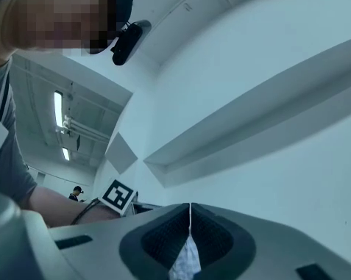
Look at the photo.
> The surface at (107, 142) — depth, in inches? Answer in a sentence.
In camera coordinates, the surface at (107, 142) has a depth of 102.4 inches.
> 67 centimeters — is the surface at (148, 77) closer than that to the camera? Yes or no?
No
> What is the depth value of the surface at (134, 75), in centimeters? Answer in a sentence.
The z-distance from the camera to the surface at (134, 75) is 107.9 centimeters.
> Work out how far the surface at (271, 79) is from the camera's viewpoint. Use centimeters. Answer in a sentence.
The surface at (271, 79) appears at a camera distance of 22.4 centimeters.
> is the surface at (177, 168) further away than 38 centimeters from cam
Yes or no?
Yes
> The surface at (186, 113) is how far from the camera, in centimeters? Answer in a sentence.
The distance from the camera to the surface at (186, 113) is 46.3 centimeters.
